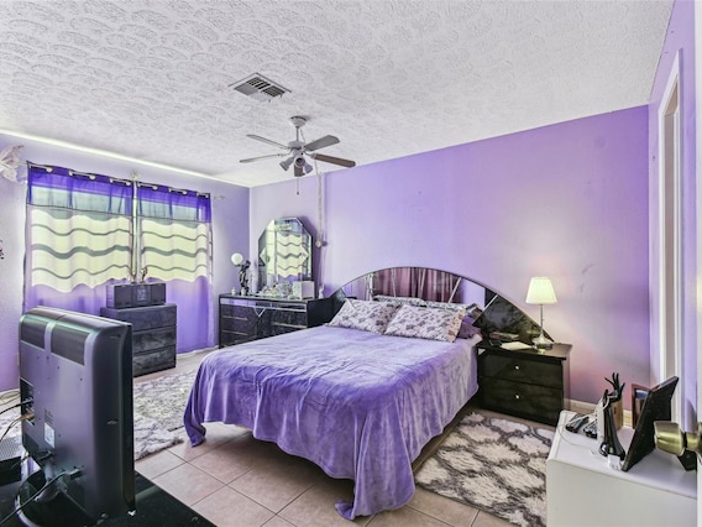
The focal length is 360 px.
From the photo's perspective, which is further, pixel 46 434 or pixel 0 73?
pixel 0 73

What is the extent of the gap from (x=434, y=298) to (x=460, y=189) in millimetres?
1197

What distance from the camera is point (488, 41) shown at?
205 centimetres

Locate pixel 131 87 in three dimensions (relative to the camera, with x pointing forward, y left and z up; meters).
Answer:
(2.65, 1.58, 1.27)

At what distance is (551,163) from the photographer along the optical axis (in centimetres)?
327

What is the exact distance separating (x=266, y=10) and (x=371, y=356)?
2.21 m

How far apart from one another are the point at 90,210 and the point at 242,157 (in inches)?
70.2

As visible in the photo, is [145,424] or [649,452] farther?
[145,424]

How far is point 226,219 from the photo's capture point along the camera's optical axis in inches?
220

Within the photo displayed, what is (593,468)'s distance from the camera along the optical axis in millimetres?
1289

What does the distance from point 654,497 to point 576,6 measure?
2.17 metres

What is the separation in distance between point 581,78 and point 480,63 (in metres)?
0.81

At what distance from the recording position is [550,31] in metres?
1.97

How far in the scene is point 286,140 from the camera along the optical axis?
12.2ft

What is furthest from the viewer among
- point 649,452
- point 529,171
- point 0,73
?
point 529,171

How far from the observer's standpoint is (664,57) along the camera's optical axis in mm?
2028

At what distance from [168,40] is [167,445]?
265 cm

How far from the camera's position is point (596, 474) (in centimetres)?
127

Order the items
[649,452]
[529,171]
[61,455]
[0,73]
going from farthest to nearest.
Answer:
[529,171] → [0,73] → [649,452] → [61,455]

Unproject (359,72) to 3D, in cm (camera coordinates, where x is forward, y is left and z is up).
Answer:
(240, -6, 128)

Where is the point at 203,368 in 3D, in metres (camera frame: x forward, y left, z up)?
(2.70, 1.09, -0.77)

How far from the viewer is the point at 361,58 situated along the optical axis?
7.37 feet

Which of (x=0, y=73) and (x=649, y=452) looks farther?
(x=0, y=73)
